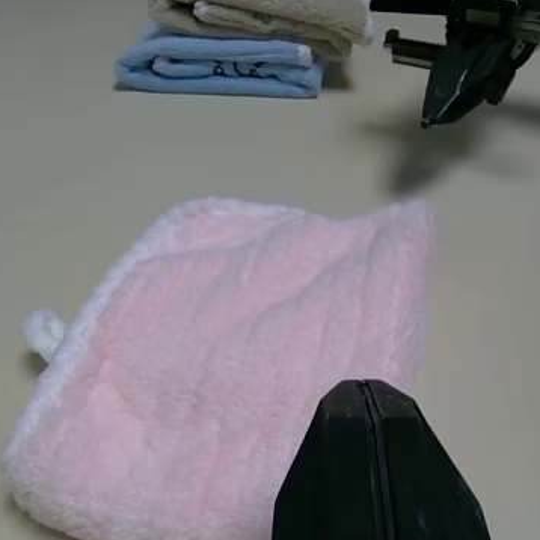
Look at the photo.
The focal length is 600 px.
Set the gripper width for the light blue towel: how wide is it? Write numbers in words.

Four centimetres

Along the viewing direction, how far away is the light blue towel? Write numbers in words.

Forty-eight centimetres

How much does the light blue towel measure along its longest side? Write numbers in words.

Sixteen centimetres

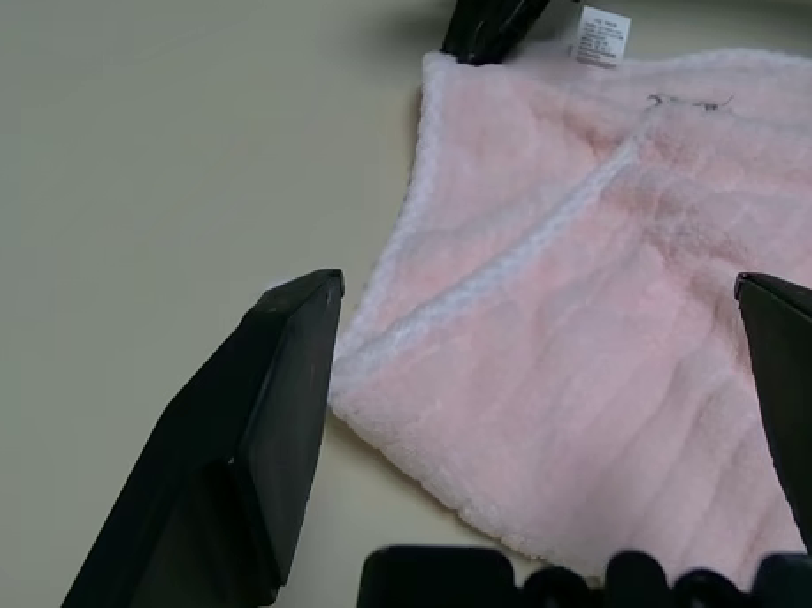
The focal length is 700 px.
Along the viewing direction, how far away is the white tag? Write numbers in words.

Thirty-six centimetres

